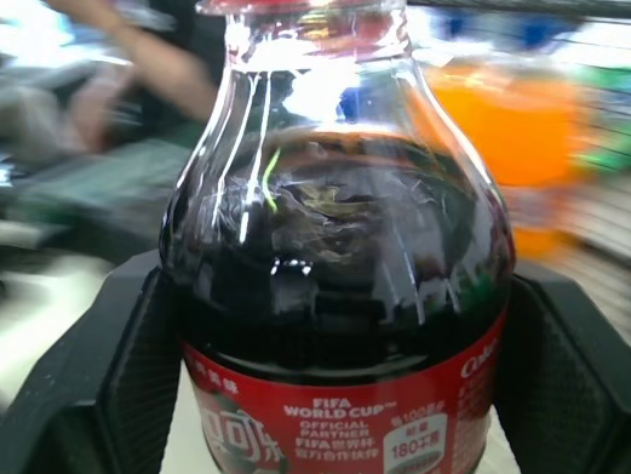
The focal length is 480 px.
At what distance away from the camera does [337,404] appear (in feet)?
0.208

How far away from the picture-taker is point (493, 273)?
0.070 meters

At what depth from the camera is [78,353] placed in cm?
6.0

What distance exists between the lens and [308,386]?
63mm

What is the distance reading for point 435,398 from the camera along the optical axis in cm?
6.6

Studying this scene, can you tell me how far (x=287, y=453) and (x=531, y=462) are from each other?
0.036m

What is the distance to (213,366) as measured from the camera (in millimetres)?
68

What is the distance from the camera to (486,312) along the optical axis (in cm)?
6.9

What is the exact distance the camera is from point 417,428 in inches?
2.65

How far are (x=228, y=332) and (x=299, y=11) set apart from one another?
0.044 metres

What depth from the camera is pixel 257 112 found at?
0.233 feet

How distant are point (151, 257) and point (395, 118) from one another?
4.5 cm

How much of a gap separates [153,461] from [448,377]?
0.044m

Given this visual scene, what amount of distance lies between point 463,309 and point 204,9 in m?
0.057

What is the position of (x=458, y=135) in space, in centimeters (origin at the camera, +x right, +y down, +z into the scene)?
(2.2, -1.6, 7.7)

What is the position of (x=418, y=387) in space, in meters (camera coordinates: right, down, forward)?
(0.013, 0.020, 0.064)

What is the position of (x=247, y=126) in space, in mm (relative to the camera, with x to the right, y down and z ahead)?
(-10, -17, 71)
